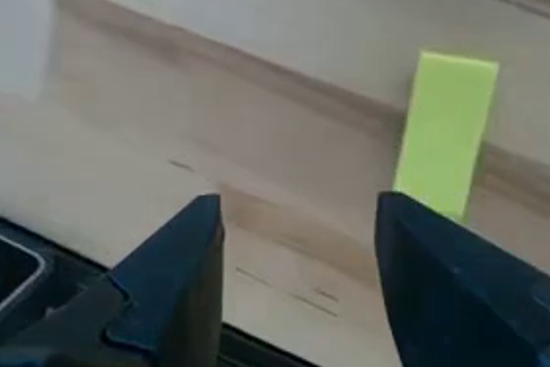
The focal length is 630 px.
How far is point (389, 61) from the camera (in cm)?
17.6
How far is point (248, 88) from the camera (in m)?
0.189
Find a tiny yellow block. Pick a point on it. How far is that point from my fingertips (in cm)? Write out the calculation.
Where the fingertips would meet: pixel (307, 220), depth ≈ 10.9 cm
Tiny yellow block: pixel (449, 123), depth ≈ 17.5 cm
Ahead = object depth - fingertip depth = 17.5 - 10.9 = 6.6 cm
Right of the fingertips ≈ 4.6 cm
Down from the fingertips ≈ -1.5 cm
Total distance = sqrt(ahead^2 + right^2 + down^2) = sqrt(6.6^2 + 4.6^2 + (-1.5)^2) = 8.2 cm
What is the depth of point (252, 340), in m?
0.215
